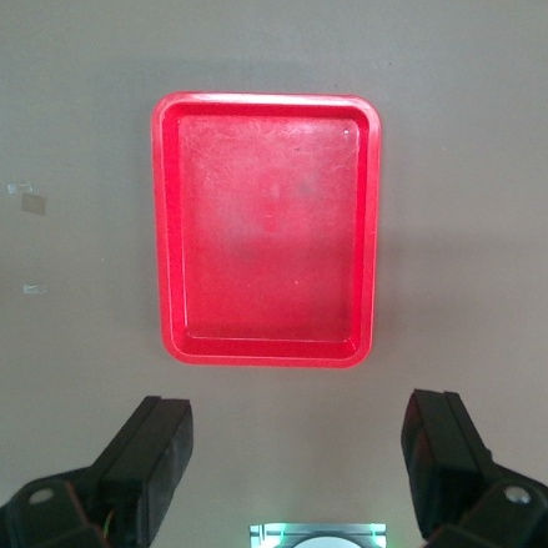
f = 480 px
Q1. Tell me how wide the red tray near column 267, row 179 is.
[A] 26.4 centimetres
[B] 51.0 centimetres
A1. A

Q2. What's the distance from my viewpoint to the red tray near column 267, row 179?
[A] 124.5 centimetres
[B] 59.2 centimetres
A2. B

